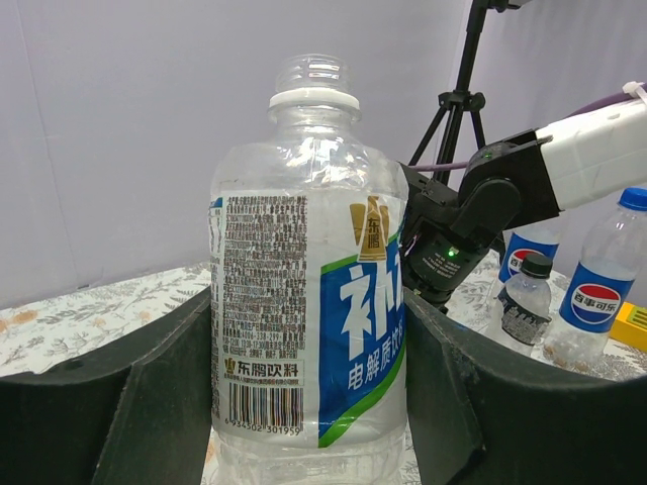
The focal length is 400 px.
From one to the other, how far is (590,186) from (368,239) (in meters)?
0.25

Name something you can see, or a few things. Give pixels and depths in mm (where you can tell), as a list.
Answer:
- uncapped clear bottle (308,303)
- small black-capped bottle (526,303): 442 mm

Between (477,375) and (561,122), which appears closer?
(477,375)

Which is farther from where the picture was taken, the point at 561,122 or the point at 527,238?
the point at 527,238

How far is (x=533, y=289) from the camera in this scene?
0.44 meters

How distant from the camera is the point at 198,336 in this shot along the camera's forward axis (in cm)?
11.0

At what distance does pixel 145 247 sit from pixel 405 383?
616mm

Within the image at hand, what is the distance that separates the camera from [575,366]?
0.51m

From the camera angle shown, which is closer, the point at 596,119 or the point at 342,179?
the point at 342,179

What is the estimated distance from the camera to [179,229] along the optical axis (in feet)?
2.21

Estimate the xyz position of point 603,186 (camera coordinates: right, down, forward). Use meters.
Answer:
(0.200, -0.042, 0.273)

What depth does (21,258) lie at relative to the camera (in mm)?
556

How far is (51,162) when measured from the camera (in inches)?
20.92

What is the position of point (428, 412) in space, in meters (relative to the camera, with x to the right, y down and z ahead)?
(0.030, 0.044, 0.104)

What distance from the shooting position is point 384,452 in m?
0.11

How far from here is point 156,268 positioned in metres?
0.68

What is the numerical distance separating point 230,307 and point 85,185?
562 millimetres

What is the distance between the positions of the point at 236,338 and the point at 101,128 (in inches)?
21.88
